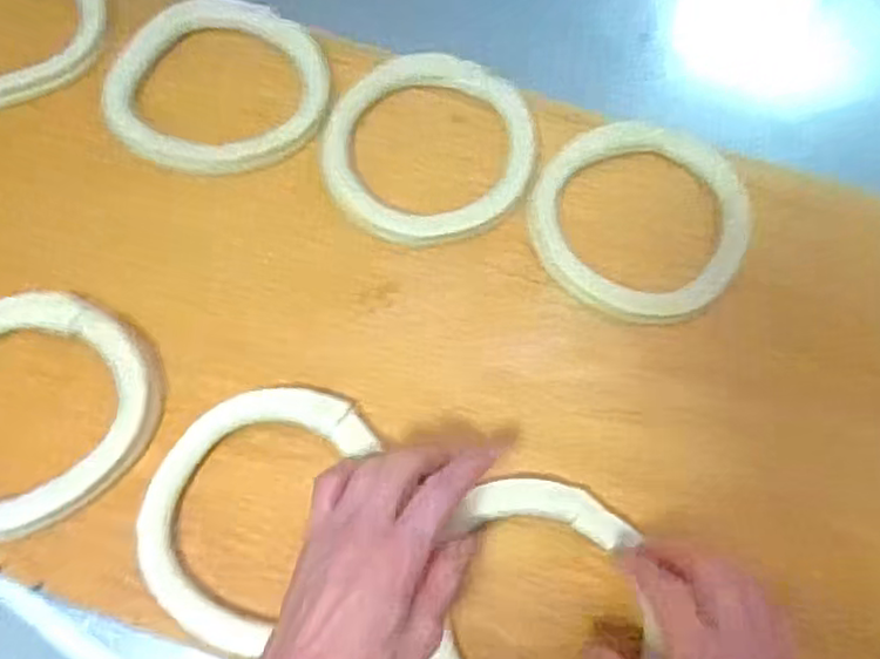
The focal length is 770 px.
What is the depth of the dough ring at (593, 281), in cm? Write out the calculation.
Endpoints: (528, 221), (751, 221)
True size ≈ 14.9 cm
Size in the image = 751 - 528 = 223 px
Depth = focal length * true size / size in the image = 770 * 14.9 / 223 = 51.4 cm
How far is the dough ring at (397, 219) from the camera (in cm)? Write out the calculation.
Endpoints: (321, 147), (535, 147)
True size ≈ 14.7 cm
Size in the image = 535 - 321 = 214 px
Depth = focal length * true size / size in the image = 770 * 14.7 / 214 = 52.9 cm
